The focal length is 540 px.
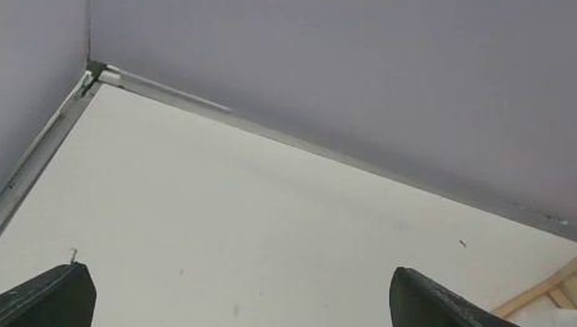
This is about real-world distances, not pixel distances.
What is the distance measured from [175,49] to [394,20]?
0.940 ft

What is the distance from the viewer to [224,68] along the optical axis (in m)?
0.741

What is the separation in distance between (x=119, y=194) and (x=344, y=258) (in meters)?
0.279

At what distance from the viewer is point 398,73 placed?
2.273 feet

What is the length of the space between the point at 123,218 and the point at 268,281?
180mm

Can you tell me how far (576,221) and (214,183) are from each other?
0.527 metres

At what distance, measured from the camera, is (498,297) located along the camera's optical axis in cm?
67.6

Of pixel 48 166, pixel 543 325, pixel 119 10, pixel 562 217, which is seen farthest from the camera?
pixel 562 217

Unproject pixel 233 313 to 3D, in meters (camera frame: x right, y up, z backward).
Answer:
(-0.059, -0.160, -0.565)

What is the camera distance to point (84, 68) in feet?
2.526

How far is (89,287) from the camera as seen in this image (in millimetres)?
141

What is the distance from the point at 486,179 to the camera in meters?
0.783

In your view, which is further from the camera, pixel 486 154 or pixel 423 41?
pixel 486 154

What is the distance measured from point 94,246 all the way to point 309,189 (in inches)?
11.06

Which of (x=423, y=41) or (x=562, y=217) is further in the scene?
(x=562, y=217)

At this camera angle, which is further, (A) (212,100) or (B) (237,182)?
(A) (212,100)

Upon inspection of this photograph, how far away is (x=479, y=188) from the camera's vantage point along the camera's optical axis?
0.794 meters

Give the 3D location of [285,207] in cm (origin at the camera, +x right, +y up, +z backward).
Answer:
(-0.4, -5.6, -68.3)

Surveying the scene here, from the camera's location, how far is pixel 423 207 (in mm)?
746

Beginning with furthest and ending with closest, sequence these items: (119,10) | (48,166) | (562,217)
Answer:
(562,217), (119,10), (48,166)

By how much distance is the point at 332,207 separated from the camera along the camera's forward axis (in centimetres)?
70.3

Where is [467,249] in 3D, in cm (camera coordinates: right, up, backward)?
(23.3, -11.4, -71.6)

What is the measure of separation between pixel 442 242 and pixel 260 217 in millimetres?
242
